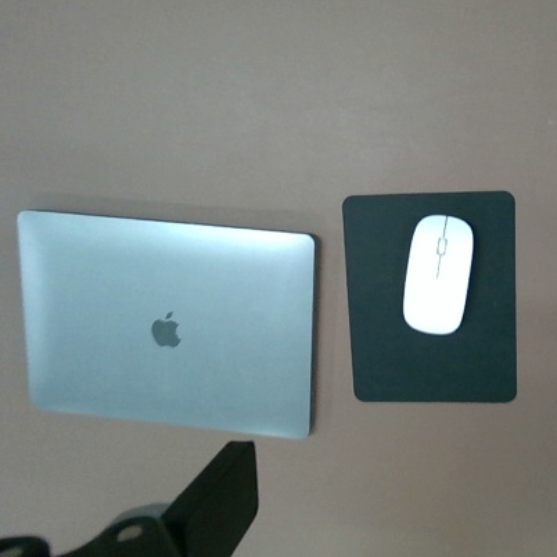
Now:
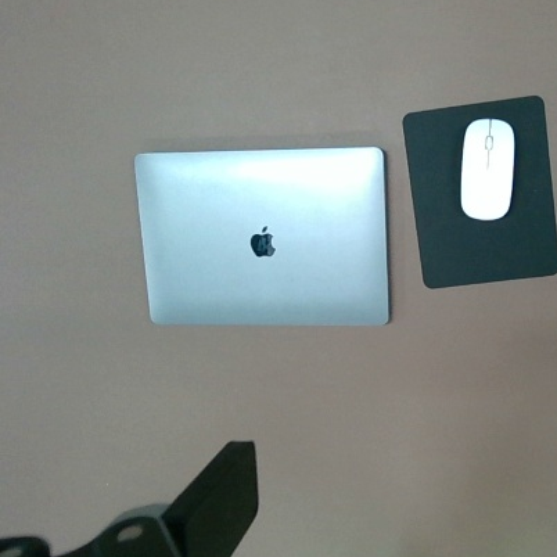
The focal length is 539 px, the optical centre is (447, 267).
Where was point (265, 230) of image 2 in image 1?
[169, 317]
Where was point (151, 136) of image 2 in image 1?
[40, 190]
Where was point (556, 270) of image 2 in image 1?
[511, 397]
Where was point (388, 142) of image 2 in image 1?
[323, 226]
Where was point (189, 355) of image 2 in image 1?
[74, 447]
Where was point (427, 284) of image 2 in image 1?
[358, 397]
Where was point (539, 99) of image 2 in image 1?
[509, 195]
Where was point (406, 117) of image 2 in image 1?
[347, 200]
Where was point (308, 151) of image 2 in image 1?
[225, 230]
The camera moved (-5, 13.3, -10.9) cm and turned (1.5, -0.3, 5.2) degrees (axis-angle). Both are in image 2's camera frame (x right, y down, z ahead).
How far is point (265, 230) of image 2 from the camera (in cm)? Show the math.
Match in image 1: (169, 317)
Lens distortion: small
Corrected for the turn = (169, 317) rotated by (-1.5, 0.3, -5.2) degrees = (178, 356)
Shift in y = 356 - 230 = 126 px
Pixels from centre = 356 - 267 = 89 px
Depth = (focal length * move down - pixels from centre * move ahead) / shift = (539 * 13.3 - 89 * (-10.9)) / 126 = (7168.7 - (-970.1)) / 126 = 8138.8 / 126 = 64.6 cm
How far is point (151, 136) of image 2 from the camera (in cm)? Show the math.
Match in image 1: (40, 190)
Lens distortion: too large to triangulate
Depth: about 64.1 cm
